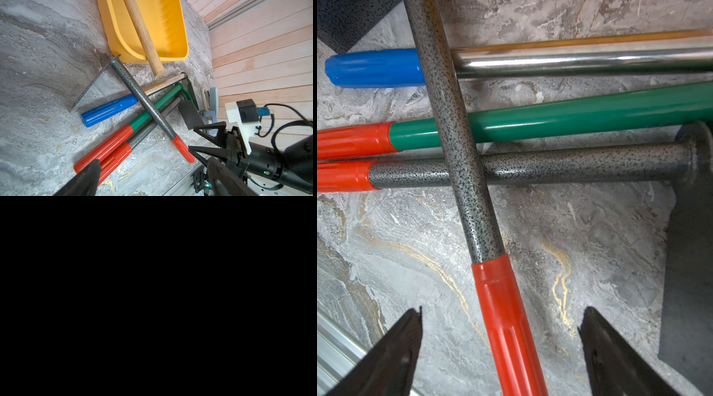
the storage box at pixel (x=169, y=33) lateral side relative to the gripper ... right
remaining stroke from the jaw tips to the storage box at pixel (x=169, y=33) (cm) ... 36
